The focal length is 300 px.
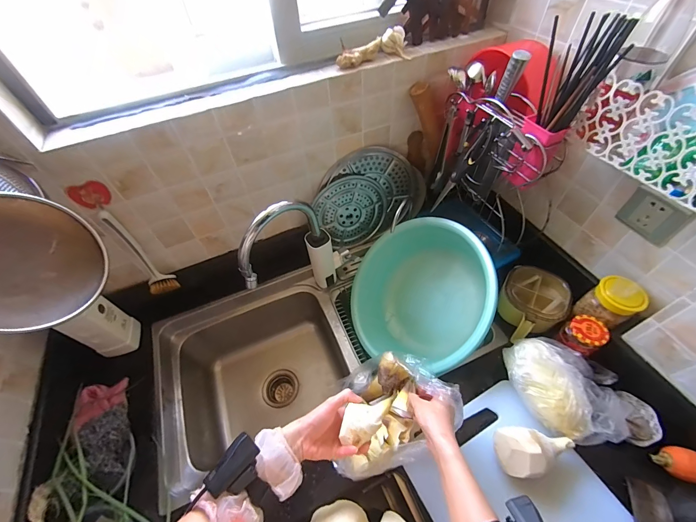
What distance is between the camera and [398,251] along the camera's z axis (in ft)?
2.795

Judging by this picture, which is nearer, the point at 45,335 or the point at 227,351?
the point at 45,335

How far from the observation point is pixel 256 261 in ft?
2.777

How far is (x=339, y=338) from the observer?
2.600ft

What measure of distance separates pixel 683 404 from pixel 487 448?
0.361m

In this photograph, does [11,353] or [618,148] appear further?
[11,353]

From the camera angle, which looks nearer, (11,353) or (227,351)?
(11,353)

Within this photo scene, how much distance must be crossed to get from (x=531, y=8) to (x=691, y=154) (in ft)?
1.444

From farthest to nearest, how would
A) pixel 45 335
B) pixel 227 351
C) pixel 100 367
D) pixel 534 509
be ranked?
1. pixel 227 351
2. pixel 100 367
3. pixel 45 335
4. pixel 534 509

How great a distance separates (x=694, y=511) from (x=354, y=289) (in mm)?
768

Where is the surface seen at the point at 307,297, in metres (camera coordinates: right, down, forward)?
(-0.144, 0.126, 1.063)

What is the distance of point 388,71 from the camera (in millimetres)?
639

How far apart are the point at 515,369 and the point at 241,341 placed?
0.811 metres

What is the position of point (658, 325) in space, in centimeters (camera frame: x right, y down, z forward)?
(55.4, 11.5, 54.6)

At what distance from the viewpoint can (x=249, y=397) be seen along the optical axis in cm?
91.0

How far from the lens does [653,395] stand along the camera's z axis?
0.599 metres

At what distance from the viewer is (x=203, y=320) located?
845 mm

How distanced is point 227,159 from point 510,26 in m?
0.686

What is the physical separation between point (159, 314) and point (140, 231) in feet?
0.805

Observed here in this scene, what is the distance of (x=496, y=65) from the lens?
0.603 meters

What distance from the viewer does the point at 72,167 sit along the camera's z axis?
1.715 ft

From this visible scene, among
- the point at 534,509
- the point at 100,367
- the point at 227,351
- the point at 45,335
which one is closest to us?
the point at 534,509

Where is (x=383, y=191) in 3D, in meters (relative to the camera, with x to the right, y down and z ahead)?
(0.098, -0.193, 0.840)
